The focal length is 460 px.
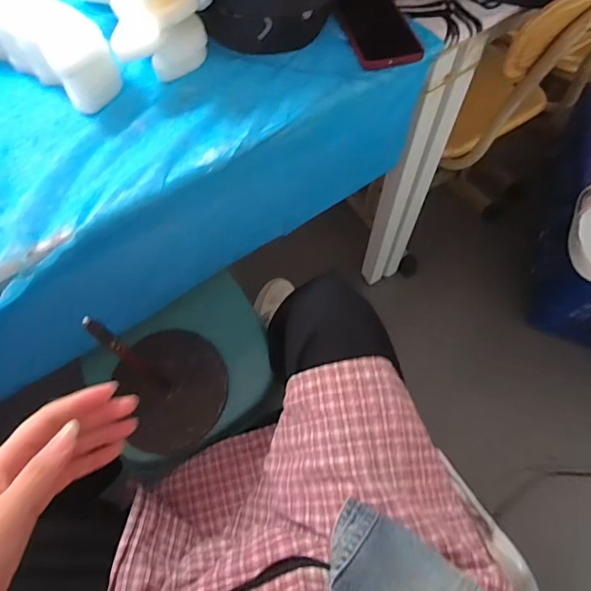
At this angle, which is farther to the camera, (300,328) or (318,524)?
(300,328)

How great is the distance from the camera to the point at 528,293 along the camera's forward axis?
45.32 inches

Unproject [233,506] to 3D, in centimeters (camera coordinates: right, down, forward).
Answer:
(-8.2, 26.0, 62.0)

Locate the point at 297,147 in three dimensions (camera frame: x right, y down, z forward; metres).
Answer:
(0.000, -0.184, 0.543)

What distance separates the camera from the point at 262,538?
1.641ft

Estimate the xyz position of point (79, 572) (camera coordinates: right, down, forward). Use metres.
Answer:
(-0.210, 0.260, 0.468)

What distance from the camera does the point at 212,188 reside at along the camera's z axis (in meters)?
0.505

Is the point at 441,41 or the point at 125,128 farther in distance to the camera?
the point at 441,41

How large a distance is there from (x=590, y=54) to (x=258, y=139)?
2.215ft

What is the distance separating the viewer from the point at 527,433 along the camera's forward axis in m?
1.115

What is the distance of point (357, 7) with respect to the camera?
564 mm

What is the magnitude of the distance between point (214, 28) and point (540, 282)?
95.3 cm

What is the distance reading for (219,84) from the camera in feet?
1.688

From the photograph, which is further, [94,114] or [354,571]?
[94,114]

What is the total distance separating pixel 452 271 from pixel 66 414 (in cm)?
107.2

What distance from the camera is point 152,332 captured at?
0.704 metres

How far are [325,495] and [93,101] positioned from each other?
49.9 centimetres

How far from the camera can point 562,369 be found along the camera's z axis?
1.103 meters

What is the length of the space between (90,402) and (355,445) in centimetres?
27.2

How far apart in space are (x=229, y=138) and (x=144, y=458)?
0.447 m

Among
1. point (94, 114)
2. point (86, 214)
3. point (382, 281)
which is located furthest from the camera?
point (382, 281)

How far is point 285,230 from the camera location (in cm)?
72.3

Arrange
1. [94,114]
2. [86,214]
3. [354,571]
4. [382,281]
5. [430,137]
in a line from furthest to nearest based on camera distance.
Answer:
[382,281] → [430,137] → [94,114] → [86,214] → [354,571]
